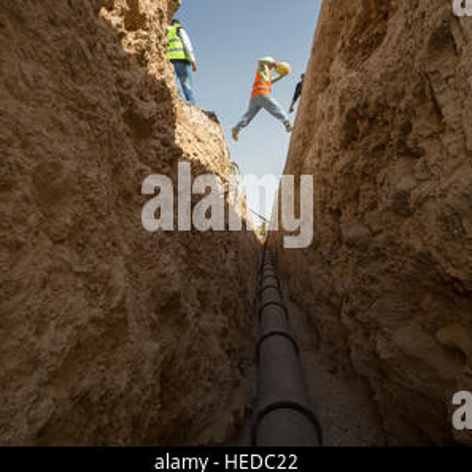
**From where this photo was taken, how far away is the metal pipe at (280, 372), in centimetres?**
The metal pipe at (280, 372) sits about 238.8 centimetres away.

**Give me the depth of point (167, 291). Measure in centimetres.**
About 184.4 centimetres.

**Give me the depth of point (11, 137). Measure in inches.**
Depth: 48.2 inches.

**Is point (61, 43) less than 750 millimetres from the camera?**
no

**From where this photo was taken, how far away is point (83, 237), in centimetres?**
It's about 144.3 centimetres away.

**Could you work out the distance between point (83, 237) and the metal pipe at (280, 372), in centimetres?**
I'd say 174.8 centimetres.

